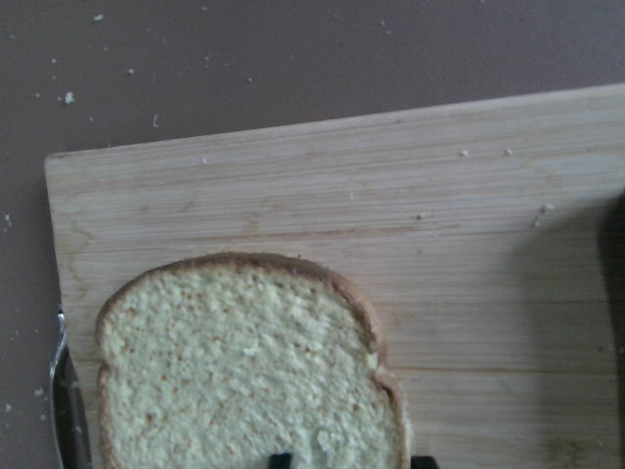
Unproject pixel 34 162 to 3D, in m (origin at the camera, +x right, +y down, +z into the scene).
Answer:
(-0.128, -0.032, 0.207)

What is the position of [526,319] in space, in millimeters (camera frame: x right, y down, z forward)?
(68, 28, 144)

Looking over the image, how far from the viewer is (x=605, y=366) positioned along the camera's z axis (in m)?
0.139

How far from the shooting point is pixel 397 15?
0.533 ft

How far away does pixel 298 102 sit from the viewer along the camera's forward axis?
174mm

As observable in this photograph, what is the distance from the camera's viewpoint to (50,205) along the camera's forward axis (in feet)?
0.609

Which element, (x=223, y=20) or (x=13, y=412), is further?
(x=13, y=412)

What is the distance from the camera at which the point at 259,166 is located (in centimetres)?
16.2

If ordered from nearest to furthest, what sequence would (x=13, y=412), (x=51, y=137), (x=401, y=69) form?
(x=401, y=69)
(x=51, y=137)
(x=13, y=412)

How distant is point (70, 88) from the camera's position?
19.9 centimetres

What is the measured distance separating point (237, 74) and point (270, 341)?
10.5 cm

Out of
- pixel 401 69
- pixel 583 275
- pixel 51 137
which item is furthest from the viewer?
pixel 51 137

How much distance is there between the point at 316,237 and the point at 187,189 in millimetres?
53

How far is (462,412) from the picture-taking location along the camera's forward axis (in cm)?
15.1

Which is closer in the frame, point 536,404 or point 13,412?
point 536,404

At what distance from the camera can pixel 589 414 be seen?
141mm

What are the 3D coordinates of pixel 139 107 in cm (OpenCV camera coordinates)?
(-7.4, -5.3, 19.1)

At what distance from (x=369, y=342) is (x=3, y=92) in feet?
0.661

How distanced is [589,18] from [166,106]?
15.8 centimetres

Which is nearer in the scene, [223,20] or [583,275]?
[583,275]

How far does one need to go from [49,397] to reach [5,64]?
6.19 inches

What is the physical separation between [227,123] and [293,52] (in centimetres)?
3.8

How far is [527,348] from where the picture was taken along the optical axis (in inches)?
5.68
